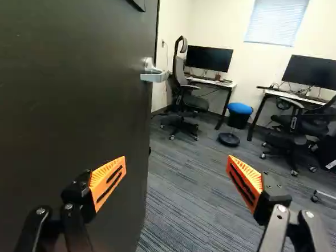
* **the dark door at pixel [70, 106] camera range:** 0.21 m
* **point [164, 101] camera range:** 2.85 m
* **3D dist the blue-topped stool at pixel [239, 109] to the office chair at pixel [186, 100]:** 0.70 m
* **foreground pick, point [182, 165] vs point [297, 81]:** Point [182, 165]
* **the blue-topped stool at pixel [239, 109] camera depth:** 1.69 m
* **point [219, 91] camera range:** 2.71 m
* **estimated 3D distance, the dark door at pixel [70, 106] to point [177, 213]:** 1.10 m
